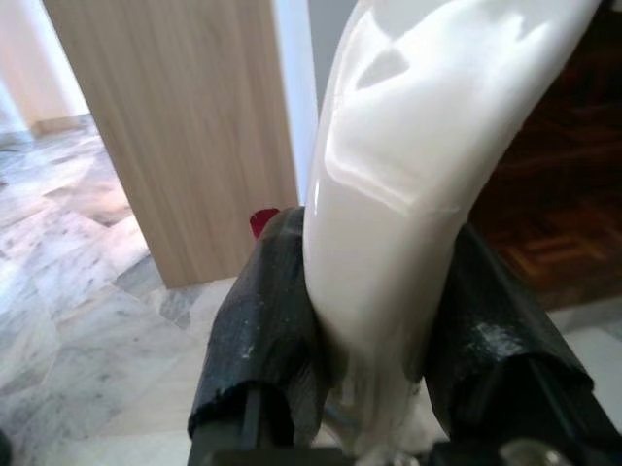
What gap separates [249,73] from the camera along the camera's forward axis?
0.93 m

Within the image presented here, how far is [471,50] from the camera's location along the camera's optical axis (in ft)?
0.24

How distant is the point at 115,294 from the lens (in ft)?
4.19

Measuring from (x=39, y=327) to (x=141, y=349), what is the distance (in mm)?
378

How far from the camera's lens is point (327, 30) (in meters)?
0.48

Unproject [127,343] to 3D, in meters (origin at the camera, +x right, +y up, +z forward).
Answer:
(-0.518, -0.324, 1.104)

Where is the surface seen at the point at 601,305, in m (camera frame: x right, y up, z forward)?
(0.676, -0.182, 0.928)

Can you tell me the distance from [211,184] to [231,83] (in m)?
0.28

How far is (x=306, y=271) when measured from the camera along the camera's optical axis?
0.07 metres

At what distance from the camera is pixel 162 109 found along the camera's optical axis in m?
0.94

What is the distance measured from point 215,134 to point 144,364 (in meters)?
0.63

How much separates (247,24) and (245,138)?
26.1cm

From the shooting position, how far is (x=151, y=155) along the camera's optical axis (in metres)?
1.00

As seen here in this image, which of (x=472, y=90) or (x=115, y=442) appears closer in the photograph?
(x=472, y=90)

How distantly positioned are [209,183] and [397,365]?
105.1 centimetres

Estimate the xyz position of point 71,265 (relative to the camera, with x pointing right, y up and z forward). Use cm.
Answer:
(-88.0, -13.8, 143.8)

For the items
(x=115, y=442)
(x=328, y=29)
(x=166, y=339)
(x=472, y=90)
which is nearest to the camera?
(x=472, y=90)

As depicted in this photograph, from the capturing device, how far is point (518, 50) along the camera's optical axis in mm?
69

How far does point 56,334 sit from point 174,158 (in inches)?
25.73

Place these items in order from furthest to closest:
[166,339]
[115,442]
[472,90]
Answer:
1. [166,339]
2. [115,442]
3. [472,90]

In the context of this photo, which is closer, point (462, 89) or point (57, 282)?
point (462, 89)

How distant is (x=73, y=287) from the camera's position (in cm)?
133.3
